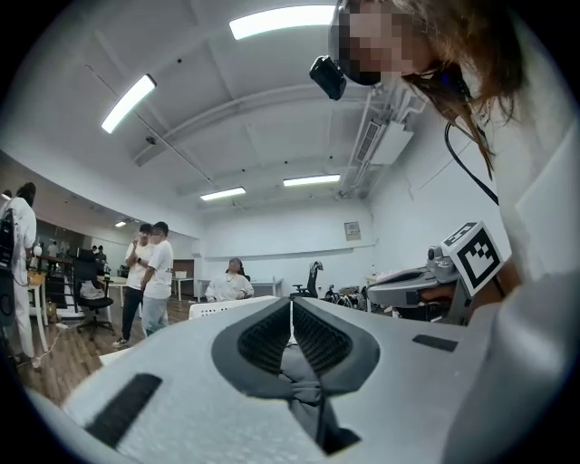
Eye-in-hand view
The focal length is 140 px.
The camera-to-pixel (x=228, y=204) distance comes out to 14 ft.
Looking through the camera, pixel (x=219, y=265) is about 14 ft away.
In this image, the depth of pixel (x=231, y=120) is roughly 6 ft.
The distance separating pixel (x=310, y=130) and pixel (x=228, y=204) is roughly 11 ft.
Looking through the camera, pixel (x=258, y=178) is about 11 ft away.
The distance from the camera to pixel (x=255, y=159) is 10 ft.
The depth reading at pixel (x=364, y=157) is 7 ft.
